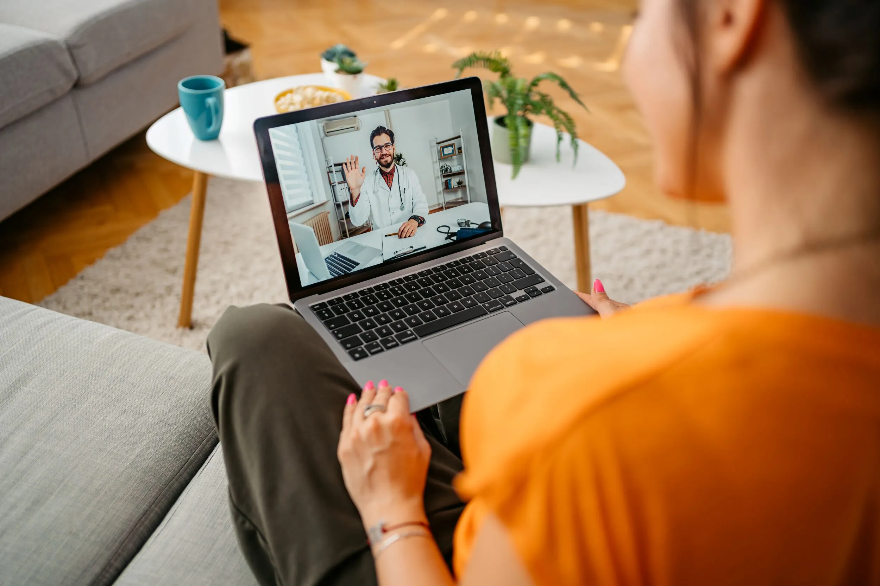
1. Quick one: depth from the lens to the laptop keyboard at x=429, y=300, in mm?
approx. 1188 millimetres
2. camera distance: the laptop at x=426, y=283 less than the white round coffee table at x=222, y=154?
yes
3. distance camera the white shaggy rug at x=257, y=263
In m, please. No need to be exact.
approx. 1.89 metres
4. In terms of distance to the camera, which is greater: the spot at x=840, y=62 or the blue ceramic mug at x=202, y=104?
the blue ceramic mug at x=202, y=104
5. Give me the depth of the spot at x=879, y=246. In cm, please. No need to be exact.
approx. 74 centimetres
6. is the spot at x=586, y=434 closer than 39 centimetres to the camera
no
